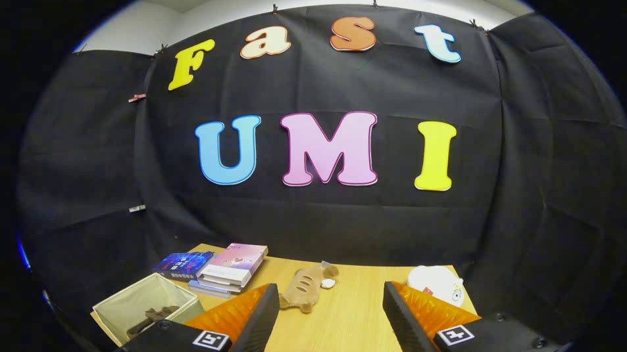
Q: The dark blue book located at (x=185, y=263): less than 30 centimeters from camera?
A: No.
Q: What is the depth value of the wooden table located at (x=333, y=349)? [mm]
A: Around 329 millimeters.
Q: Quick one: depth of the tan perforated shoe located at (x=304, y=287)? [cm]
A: It's about 52.7 centimeters away.
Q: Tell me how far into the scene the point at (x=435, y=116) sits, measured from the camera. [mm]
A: It's about 732 millimeters away.
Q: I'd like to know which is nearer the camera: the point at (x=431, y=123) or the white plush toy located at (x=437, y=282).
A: the white plush toy located at (x=437, y=282)
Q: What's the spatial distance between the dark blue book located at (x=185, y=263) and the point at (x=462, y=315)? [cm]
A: Straight line: 87.7 centimeters.
